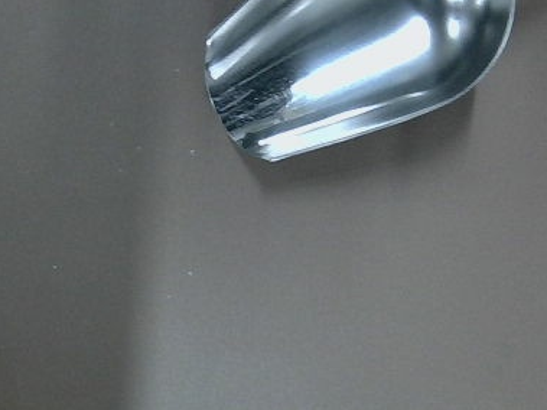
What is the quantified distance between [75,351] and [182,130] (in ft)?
0.419

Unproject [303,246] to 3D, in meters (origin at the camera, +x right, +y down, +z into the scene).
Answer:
(0.016, 0.021, 0.345)

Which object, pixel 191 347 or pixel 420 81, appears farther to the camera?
pixel 191 347

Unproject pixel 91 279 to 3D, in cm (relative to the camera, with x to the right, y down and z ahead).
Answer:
(-9.4, 3.9, 34.2)

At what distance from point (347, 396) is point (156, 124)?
0.564 feet

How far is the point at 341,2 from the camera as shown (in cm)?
32.3

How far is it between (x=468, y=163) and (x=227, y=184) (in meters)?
0.124

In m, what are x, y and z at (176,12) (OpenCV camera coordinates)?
(-0.049, -0.098, 0.342)

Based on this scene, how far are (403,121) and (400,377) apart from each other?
0.132m

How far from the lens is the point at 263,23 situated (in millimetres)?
325

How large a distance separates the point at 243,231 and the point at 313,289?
47 millimetres

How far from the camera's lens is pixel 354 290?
0.346 metres

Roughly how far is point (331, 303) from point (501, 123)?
5.00 inches

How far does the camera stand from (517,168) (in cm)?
34.8

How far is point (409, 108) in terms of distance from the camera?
31.9 cm

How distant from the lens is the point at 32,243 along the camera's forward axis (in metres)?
0.341

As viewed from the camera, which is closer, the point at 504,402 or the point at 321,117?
the point at 321,117

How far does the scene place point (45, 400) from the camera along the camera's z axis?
1.122ft

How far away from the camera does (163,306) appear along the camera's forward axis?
0.343 meters

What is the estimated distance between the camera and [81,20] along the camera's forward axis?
13.42 inches
